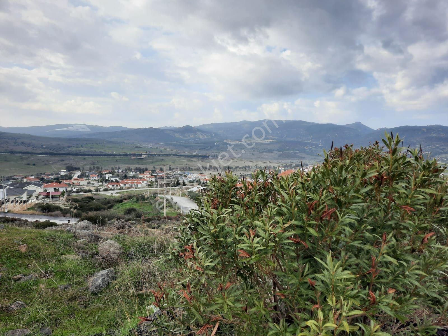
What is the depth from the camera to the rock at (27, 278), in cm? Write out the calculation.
Edge pixels: (19, 280), (36, 276)
True size parallel to the image plane ≈ 32.3 cm
Size in the image = √((36 − 19)² + (280 − 276)²) = 17 px
Focal length ≈ 230 px
Depth = focal length × true size ÷ size in the image = 230 × 32.3 ÷ 17 = 437.0 cm
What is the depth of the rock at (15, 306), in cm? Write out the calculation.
Edge pixels: (6, 309), (24, 303)
True size parallel to the image plane ≈ 29.5 cm
Size in the image = √((24 − 6)² + (309 − 303)²) = 19 px
Depth = focal length × true size ÷ size in the image = 230 × 29.5 ÷ 19 = 357.1 cm
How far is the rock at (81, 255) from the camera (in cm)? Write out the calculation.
Edge pixels: (75, 254), (89, 255)
True size parallel to the image plane ≈ 30.2 cm
Size in the image = √((89 − 75)² + (255 − 254)²) = 14 px
Depth = focal length × true size ÷ size in the image = 230 × 30.2 ÷ 14 = 496.1 cm
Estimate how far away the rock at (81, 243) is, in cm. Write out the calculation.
Edge pixels: (74, 246), (87, 240)
True size parallel to the image plane ≈ 35.2 cm
Size in the image = √((87 − 74)² + (246 − 240)²) = 14 px
Depth = focal length × true size ÷ size in the image = 230 × 35.2 ÷ 14 = 578.3 cm
